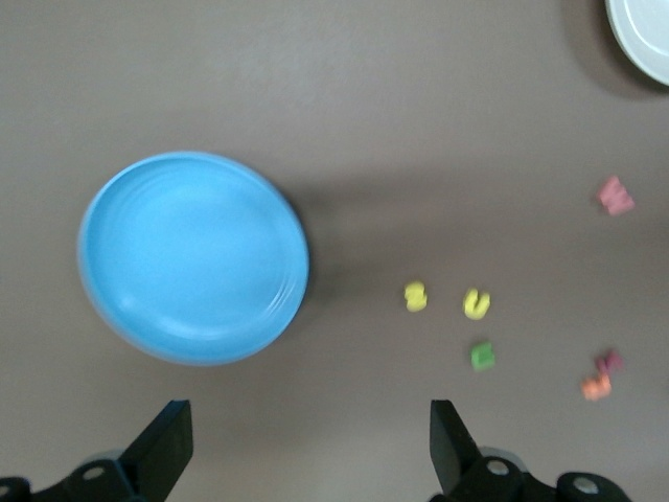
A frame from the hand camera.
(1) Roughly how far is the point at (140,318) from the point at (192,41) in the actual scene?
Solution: 0.250 meters
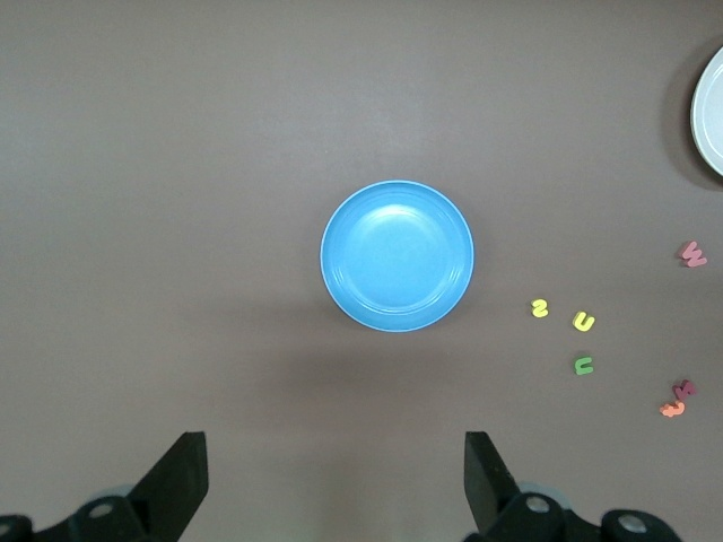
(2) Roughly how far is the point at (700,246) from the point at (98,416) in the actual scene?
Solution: 0.876 meters
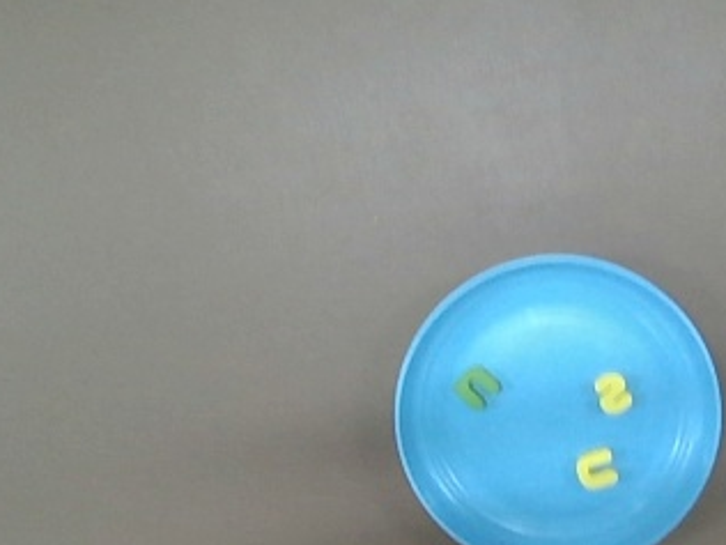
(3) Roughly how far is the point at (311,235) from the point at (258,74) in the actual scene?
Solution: 0.101 meters
